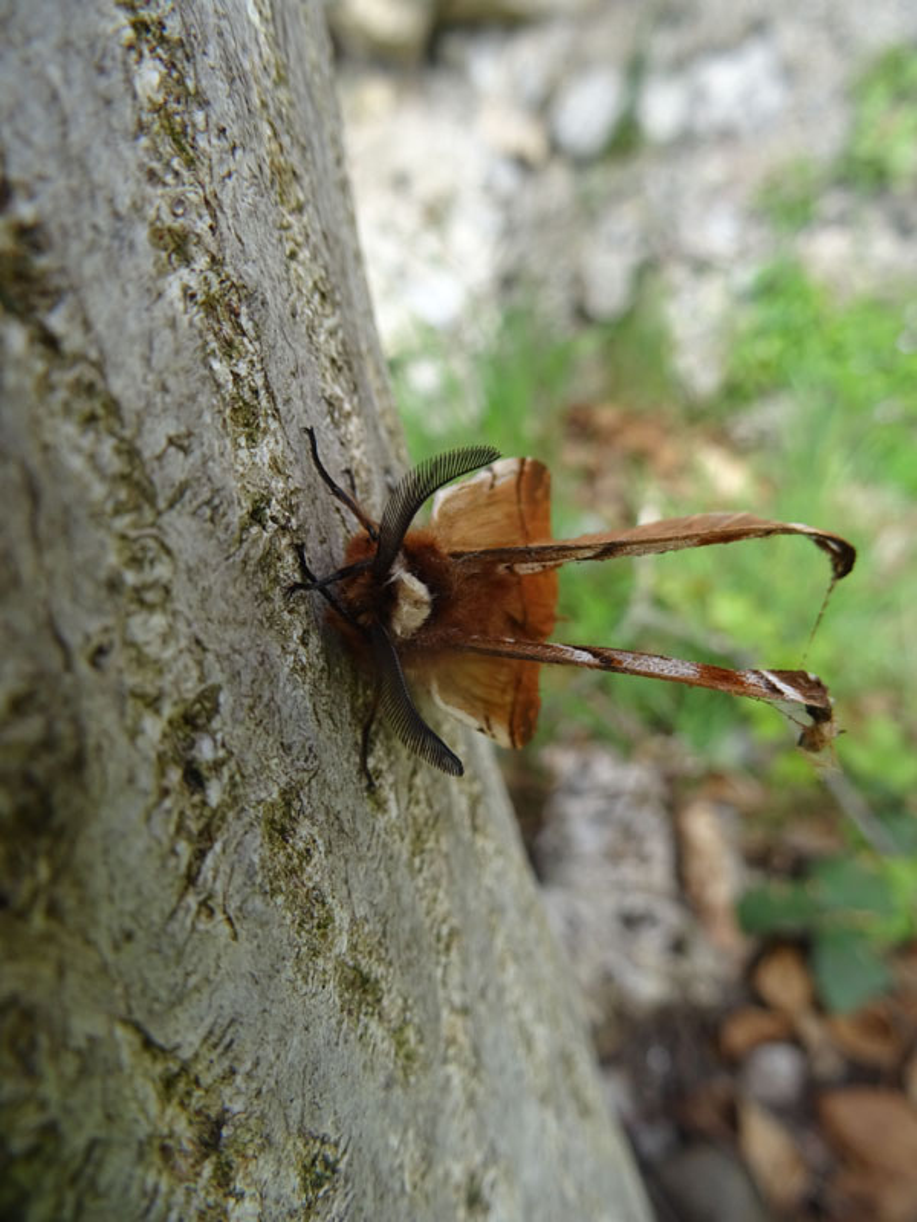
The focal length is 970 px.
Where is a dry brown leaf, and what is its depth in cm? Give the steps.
Location: (709, 874)
Edges: (694, 801), (729, 953)
Apparent size = √((729 − 694)² + (953 − 801)²) = 156 px
Actual size ≈ 6.8 cm
Distance = focal length × actual size ÷ apparent size = 970 × 6.8 ÷ 156 = 42.3 cm
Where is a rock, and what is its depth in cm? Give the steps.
Location: (618, 889)
Edges: (581, 752), (651, 1008)
Apparent size = √((651 − 581)² + (1008 − 752)²) = 265 px
Actual size ≈ 11.2 cm
Distance = focal length × actual size ÷ apparent size = 970 × 11.2 ÷ 265 = 41.0 cm
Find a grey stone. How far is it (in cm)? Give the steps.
Location: (589, 112)
Edges: (569, 156), (609, 66)
Apparent size = √((609 − 569)² + (156 − 66)²) = 98 px
Actual size ≈ 7.6 cm
Distance = focal length × actual size ÷ apparent size = 970 × 7.6 ÷ 98 = 75.2 cm
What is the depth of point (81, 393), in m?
0.112
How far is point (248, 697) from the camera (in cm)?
13.0
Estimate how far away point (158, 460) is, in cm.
11.9
